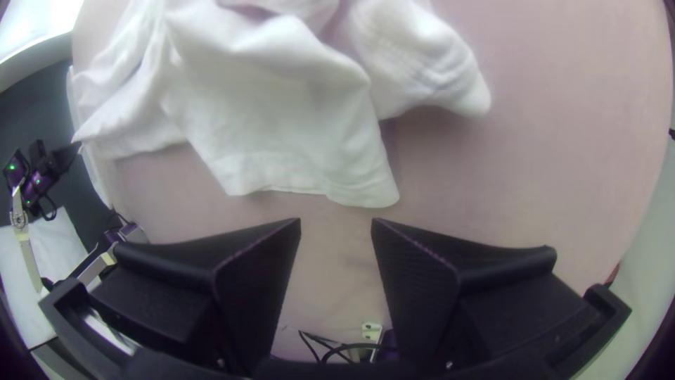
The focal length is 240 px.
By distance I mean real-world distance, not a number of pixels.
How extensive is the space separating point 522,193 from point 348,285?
7.40 inches

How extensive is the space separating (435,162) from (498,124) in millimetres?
48

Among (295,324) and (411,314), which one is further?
(295,324)

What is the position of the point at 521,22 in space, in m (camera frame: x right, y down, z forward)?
(0.103, -0.078, 0.089)

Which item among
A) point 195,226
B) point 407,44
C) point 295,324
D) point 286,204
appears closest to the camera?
point 407,44

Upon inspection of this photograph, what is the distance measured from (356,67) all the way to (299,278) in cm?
24.0

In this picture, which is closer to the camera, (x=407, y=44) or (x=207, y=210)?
(x=407, y=44)

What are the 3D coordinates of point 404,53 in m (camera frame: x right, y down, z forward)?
(0.027, -0.043, 0.087)

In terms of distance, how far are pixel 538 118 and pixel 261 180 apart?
0.209 meters

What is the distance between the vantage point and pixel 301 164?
174mm

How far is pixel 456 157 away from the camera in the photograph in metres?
0.139

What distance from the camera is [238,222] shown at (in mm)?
247

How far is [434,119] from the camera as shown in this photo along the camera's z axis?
134 mm

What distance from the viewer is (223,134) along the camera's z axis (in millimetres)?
176

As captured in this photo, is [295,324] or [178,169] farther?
[295,324]

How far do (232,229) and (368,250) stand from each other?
16.3 centimetres

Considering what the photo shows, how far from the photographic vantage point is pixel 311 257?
22.9 centimetres

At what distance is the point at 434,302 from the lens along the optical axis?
0.050 metres

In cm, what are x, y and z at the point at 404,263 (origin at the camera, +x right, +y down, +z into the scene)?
(2.2, 3.3, 7.2)

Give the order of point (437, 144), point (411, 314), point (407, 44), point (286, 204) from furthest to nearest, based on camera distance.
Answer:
point (286, 204) > point (437, 144) > point (407, 44) > point (411, 314)

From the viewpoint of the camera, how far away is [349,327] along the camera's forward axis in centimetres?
28.1

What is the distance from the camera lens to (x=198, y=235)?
0.309 metres

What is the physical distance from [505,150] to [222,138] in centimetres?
20.4
